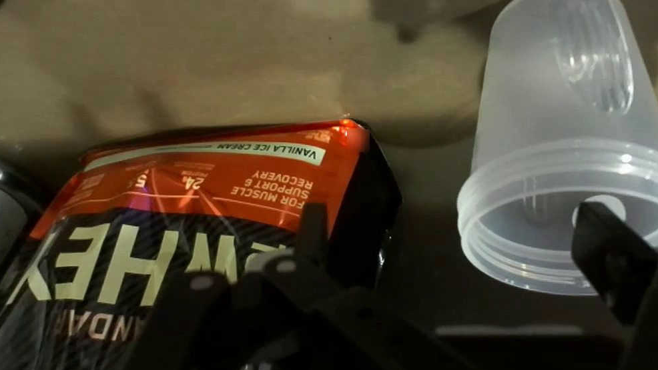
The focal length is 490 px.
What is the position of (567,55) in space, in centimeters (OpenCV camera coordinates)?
(10.4, -5.7, 20.6)

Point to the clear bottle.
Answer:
(567, 89)

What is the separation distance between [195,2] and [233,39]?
0.103 feet

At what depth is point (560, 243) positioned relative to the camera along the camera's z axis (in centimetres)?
22.8

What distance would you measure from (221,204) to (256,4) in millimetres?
129

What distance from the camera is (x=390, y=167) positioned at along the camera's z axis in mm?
397

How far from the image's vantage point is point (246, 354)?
11.7 centimetres

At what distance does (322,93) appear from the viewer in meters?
0.344

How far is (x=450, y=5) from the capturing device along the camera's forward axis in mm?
264

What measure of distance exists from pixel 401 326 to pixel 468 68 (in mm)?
239

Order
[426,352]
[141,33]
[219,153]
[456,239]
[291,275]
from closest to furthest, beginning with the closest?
[426,352] → [291,275] → [141,33] → [219,153] → [456,239]

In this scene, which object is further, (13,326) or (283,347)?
(13,326)

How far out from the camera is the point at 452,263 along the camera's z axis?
1.641ft

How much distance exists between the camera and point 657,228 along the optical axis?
0.195 m

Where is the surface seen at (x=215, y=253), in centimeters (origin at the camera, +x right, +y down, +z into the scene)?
(-7.3, 4.4, 32.2)

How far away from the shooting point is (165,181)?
1.166 feet

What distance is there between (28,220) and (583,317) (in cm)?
63.6

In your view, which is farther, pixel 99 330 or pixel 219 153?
pixel 219 153
